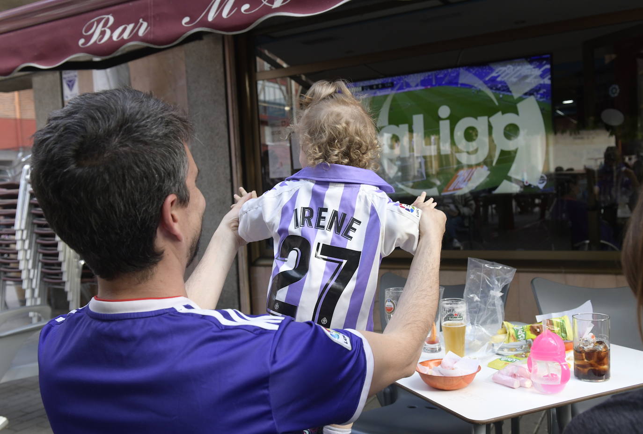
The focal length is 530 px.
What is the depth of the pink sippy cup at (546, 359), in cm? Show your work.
Opposite edges: (544, 325), (558, 392)
Actual span ≈ 23.9 cm
Span in pixels = √((558 − 544)² + (392 − 325)²) = 68 px
Depth = focal length × actual span ÷ span in pixels = 530 × 23.9 ÷ 68 = 186.3 cm
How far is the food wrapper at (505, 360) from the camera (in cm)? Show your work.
Opposite edges: (487, 366), (528, 355)
Actual span ≈ 17.0 cm
Span in pixels = √((528 − 487)² + (366 − 355)²) = 42 px
Depth = focal length × actual span ÷ span in pixels = 530 × 17.0 ÷ 42 = 214.5 cm
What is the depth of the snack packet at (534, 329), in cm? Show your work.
Opposite edges: (506, 335), (571, 328)
Actual span ≈ 27.9 cm
Span in pixels = √((571 − 506)² + (335 − 328)²) = 65 px
Depth = focal length × actual span ÷ span in pixels = 530 × 27.9 ÷ 65 = 227.5 cm
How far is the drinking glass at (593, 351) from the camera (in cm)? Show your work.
Opposite edges: (590, 312), (592, 381)
Actual span ≈ 25.3 cm
Span in pixels = √((592 − 590)² + (381 − 312)²) = 69 px
Depth = focal length × actual span ÷ span in pixels = 530 × 25.3 ÷ 69 = 194.3 cm
